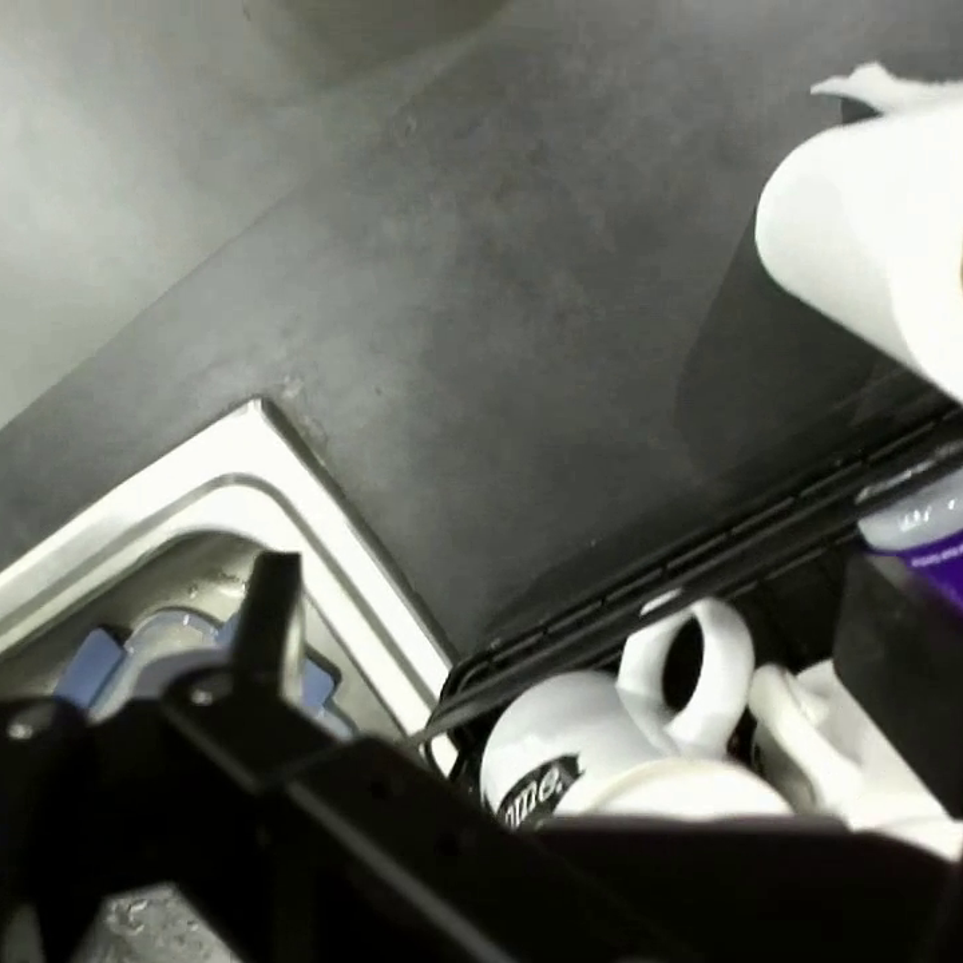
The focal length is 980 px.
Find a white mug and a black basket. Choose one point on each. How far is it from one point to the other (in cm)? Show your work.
White mug: at (591, 751), depth ≈ 35.9 cm
Black basket: at (764, 559), depth ≈ 36.3 cm
Offset across the image ≈ 9.5 cm
Depth offset = 36.3 - 35.9 = 0.4 cm
Straight-line distance = √(offset across the image² + depth offset²) = √(9.5² + 0.4²) = 9.5 cm
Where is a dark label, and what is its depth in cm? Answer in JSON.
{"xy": [538, 791], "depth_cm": 36.1}
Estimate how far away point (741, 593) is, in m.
0.388
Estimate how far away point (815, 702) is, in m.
0.362
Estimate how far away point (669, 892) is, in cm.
8.6
